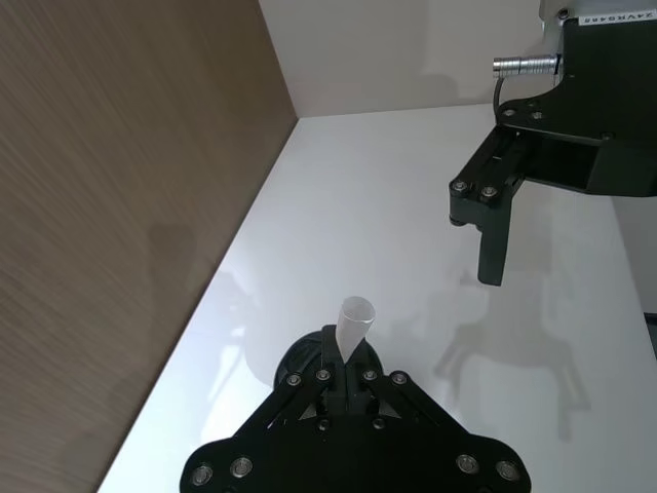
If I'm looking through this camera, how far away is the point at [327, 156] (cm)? I'd say 72.2 centimeters.
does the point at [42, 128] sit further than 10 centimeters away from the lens yes
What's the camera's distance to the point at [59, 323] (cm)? 35.3 centimeters from the camera.
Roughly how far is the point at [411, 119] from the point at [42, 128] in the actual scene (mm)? I get 592 millimeters.
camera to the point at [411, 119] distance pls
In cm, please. I'd estimate 75.2 centimeters.
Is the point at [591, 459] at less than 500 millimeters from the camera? yes
